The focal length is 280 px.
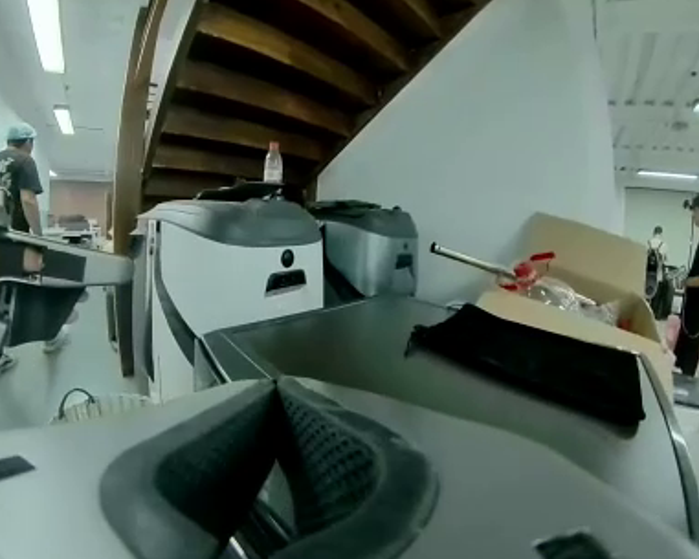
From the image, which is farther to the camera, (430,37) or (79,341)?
(79,341)

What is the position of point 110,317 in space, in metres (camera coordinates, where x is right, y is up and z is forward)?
(-1.651, -0.330, 1.513)

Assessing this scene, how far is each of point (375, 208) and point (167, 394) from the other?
1187 millimetres

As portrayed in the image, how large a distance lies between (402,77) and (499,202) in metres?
0.901

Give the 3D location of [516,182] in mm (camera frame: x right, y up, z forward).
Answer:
(849, 453, 1287)

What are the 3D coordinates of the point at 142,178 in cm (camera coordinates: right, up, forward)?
(-118.5, 57.4, 124.5)

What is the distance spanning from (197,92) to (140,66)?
565 mm

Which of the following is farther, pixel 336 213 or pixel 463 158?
pixel 463 158

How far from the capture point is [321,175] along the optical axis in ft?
6.431

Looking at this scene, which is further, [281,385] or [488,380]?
[488,380]

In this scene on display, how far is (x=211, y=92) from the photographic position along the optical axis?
985 millimetres

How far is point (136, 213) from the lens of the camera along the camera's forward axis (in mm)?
1235

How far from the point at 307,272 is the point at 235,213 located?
0.950 feet

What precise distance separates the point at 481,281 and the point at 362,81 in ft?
4.281

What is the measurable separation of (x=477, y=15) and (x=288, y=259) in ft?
5.406

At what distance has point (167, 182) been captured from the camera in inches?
56.16

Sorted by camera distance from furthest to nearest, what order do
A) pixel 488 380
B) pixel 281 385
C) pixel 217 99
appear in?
pixel 217 99
pixel 488 380
pixel 281 385

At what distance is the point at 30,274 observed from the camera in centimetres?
10.4

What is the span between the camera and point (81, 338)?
1.603m

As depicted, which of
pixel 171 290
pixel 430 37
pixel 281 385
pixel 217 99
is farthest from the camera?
pixel 430 37

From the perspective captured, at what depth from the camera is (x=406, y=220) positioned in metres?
1.326

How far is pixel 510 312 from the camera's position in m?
0.648

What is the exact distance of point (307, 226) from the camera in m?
0.842
